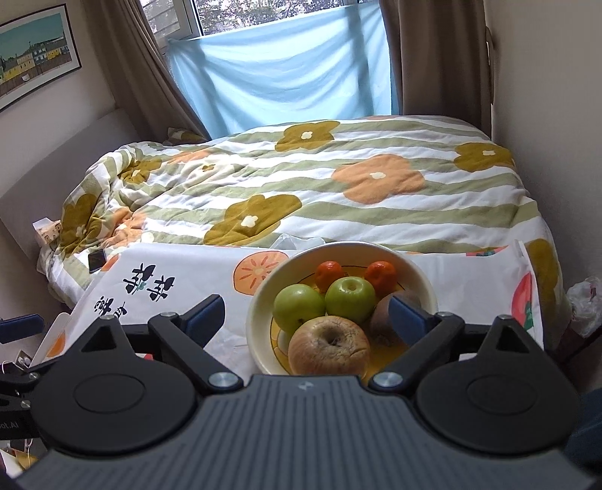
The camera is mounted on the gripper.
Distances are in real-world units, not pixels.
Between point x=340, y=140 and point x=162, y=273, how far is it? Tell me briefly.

Roughly 0.88 meters in a straight line.

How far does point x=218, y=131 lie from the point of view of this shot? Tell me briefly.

1.72 meters from the camera.

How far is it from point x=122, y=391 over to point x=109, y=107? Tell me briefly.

It's about 2.05 meters.

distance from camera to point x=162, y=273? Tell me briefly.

Estimated at 0.44 meters.

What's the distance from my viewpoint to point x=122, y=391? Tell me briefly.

Close to 0.04 meters.

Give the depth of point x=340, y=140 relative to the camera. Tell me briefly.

Depth: 1.08 meters.

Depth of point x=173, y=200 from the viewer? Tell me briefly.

Somewhere near 1.05 meters.

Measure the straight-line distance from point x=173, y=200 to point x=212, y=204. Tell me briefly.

That's roughly 0.23 meters.

